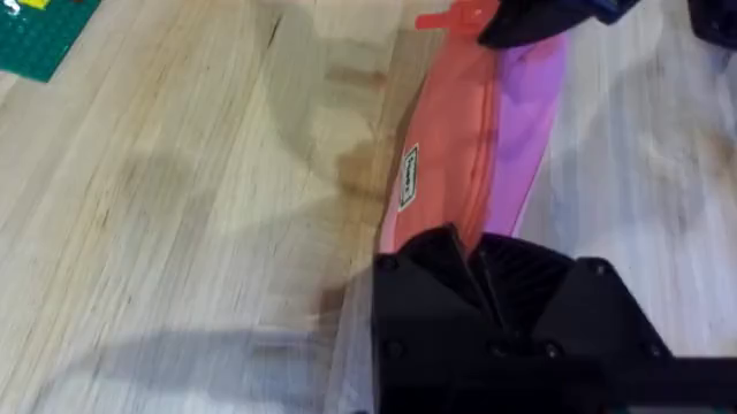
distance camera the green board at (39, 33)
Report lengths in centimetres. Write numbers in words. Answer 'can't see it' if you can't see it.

twenty-seven centimetres

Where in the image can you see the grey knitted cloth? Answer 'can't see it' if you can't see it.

can't see it

